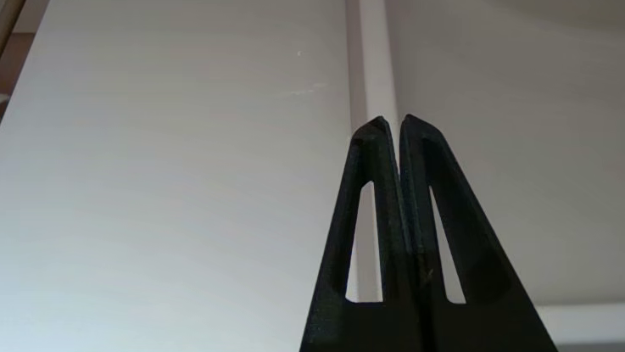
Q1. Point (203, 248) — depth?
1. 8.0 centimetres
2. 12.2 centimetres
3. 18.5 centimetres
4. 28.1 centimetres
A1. 4

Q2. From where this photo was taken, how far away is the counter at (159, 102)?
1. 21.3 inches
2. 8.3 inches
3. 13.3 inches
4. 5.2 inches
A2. 3

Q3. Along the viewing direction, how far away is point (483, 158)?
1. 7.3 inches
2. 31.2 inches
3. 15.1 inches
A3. 3

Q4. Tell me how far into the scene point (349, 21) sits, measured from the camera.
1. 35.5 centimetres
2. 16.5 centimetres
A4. 1

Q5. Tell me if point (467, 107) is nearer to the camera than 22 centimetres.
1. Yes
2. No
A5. 2

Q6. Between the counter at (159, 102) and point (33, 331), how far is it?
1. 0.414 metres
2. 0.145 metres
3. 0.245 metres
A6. 2

